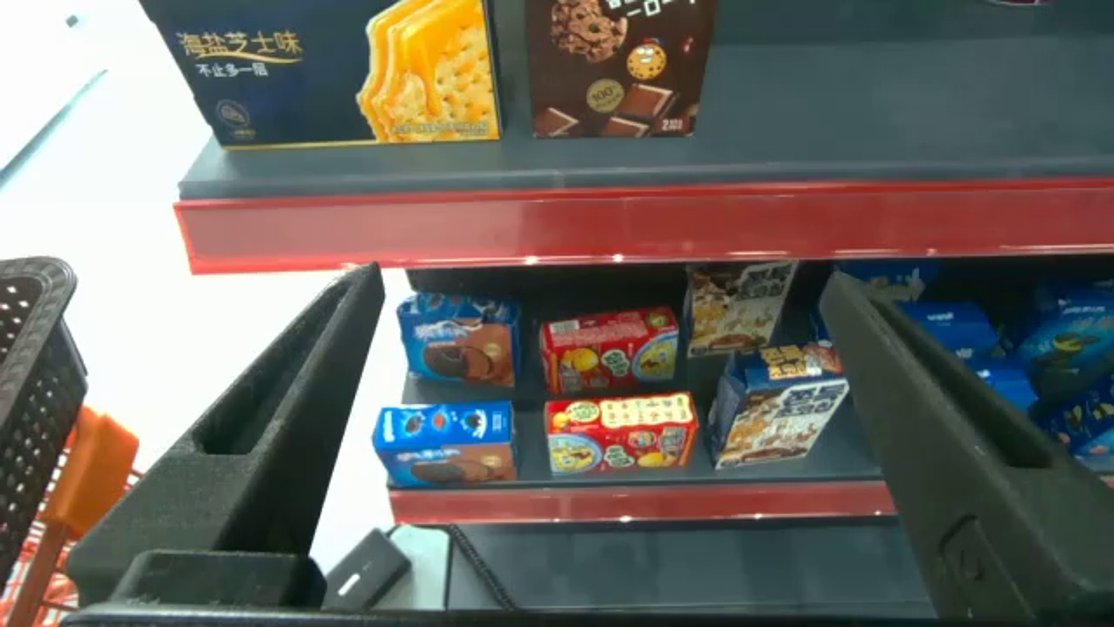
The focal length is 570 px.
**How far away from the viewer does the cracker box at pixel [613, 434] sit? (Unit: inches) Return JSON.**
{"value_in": 21.1}

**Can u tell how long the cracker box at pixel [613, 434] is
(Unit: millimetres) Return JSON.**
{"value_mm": 138}

